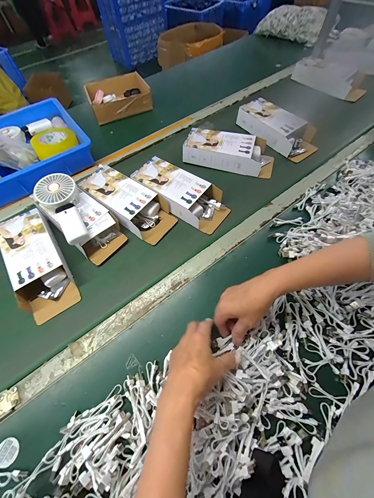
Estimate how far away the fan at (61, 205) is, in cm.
49.4
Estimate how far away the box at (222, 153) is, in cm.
62.7
